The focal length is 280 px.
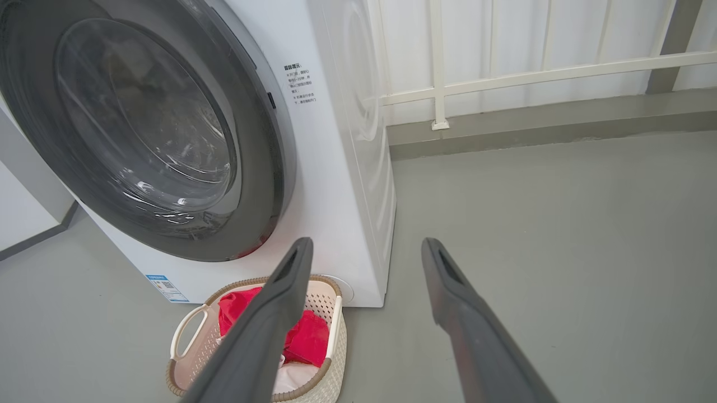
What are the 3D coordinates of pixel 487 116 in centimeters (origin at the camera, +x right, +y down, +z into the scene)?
(59.0, -38.1, 124.9)

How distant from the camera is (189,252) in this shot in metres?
0.526

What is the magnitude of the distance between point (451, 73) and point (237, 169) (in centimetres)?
107.5

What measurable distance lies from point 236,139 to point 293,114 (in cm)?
8.5

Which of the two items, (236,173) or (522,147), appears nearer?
(236,173)

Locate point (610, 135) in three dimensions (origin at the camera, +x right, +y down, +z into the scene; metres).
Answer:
(0.975, -0.247, 1.026)

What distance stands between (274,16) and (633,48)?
55.35 inches

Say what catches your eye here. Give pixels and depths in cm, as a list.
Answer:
- white railing [503, 78]: 109.7 cm

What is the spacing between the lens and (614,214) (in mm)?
686

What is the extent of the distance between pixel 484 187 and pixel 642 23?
2.910ft

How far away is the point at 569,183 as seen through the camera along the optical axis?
2.738 ft

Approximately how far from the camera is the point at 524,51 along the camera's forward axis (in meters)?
1.078

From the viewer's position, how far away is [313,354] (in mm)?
507

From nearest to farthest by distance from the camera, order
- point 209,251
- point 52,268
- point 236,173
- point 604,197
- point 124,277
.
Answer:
point 236,173 → point 209,251 → point 604,197 → point 124,277 → point 52,268

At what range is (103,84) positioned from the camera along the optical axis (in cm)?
43.6

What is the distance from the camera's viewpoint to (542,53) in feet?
3.504

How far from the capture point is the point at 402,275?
675mm

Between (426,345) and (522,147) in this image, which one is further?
(522,147)
